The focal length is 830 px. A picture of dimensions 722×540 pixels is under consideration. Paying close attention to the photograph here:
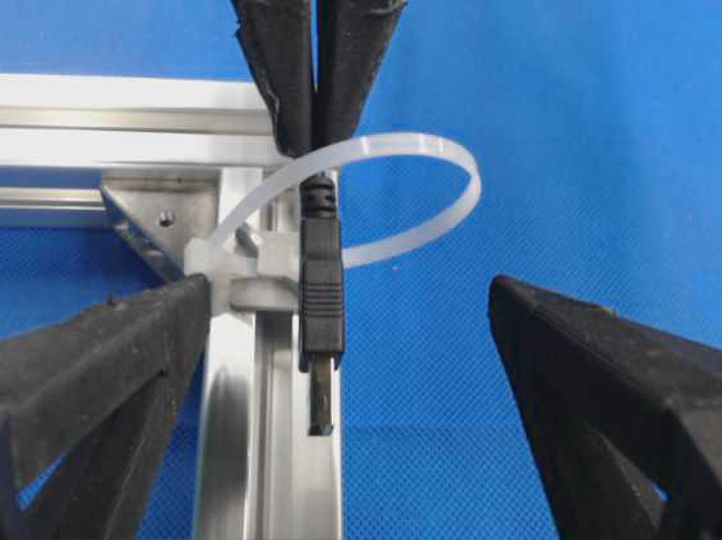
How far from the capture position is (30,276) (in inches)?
8.47

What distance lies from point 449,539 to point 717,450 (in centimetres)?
12.2

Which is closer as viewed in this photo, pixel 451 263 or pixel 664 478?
pixel 664 478

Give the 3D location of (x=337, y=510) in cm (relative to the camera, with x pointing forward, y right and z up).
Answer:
(17.1, -0.5, -5.0)

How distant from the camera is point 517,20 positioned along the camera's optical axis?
0.279 meters

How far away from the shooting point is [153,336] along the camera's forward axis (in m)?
0.122

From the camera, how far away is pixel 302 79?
0.158 metres

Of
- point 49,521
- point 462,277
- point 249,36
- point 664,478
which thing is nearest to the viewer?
point 664,478

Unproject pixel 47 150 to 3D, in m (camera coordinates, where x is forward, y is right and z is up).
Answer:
(0.202, -0.078, 0.030)

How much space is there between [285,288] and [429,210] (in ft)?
0.219

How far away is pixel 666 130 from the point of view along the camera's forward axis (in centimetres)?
26.1

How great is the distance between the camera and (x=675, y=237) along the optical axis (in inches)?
9.47

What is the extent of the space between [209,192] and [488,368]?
0.084 metres

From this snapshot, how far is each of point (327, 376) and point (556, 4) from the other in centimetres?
19.3

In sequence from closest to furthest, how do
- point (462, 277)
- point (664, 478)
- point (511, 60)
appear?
point (664, 478), point (462, 277), point (511, 60)

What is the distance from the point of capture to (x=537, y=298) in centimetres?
13.6

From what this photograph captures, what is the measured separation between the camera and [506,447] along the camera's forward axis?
20.4 cm

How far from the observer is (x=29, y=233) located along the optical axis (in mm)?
222

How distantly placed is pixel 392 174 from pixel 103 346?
149mm

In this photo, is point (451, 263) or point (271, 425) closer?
point (271, 425)

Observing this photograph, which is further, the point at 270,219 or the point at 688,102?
the point at 688,102

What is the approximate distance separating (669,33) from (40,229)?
0.702 feet

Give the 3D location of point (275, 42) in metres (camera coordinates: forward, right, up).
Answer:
(0.153, -0.016, 0.042)
